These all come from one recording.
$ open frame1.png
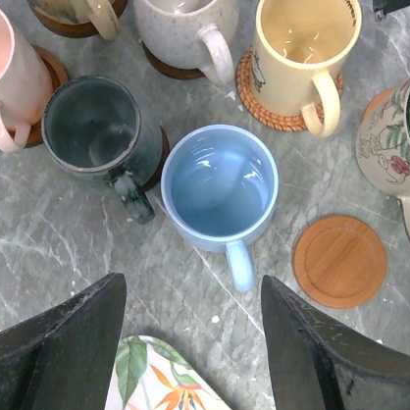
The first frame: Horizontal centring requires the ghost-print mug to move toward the left.
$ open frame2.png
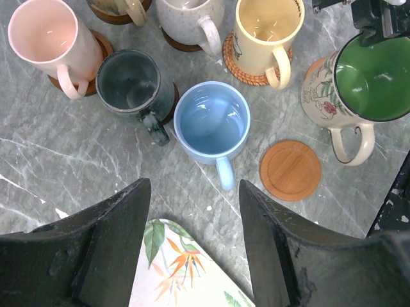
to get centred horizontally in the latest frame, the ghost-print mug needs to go left.
